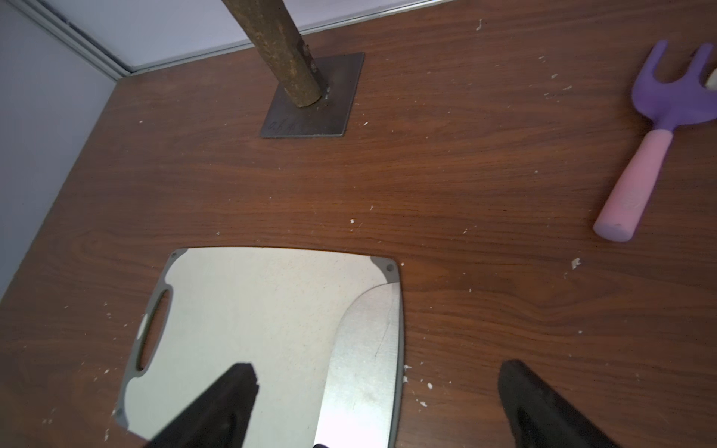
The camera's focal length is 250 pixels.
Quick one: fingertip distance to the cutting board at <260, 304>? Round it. about 25 centimetres
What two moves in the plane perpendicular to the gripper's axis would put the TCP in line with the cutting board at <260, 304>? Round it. left: 13 centimetres / down: 13 centimetres
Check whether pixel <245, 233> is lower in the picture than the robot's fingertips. no
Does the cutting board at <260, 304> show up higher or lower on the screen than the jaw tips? higher
